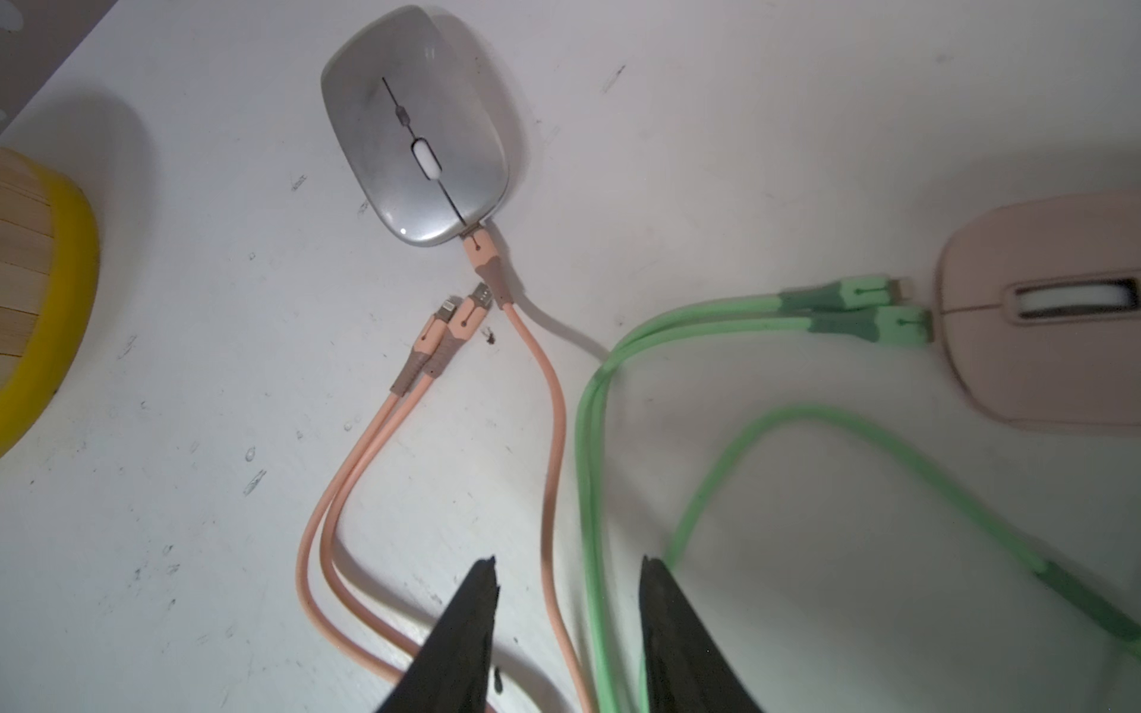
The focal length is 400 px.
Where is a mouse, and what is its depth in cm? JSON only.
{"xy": [418, 137], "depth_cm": 15.0}
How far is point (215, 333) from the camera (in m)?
0.177
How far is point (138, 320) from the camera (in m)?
0.188
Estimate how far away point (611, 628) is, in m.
0.125
